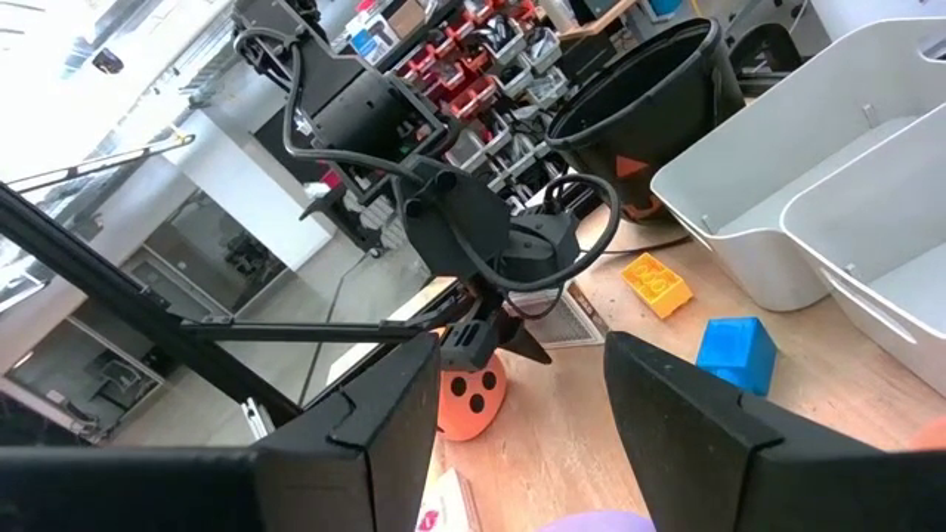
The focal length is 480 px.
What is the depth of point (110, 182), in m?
4.425
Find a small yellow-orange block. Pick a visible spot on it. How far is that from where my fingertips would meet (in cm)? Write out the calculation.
Where the fingertips would meet: pixel (521, 350), depth ≈ 10.9 cm
Small yellow-orange block: pixel (658, 285), depth ≈ 39.3 cm
Ahead = object depth - fingertip depth = 39.3 - 10.9 = 28.4 cm
Right of the fingertips ≈ 14.1 cm
Down from the fingertips ≈ -0.5 cm
Straight-line distance = √(ahead² + right² + down²) = √(28.4² + 14.1² + (-0.5)²) = 31.7 cm
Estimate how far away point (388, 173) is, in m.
0.299
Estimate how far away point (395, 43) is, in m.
1.994
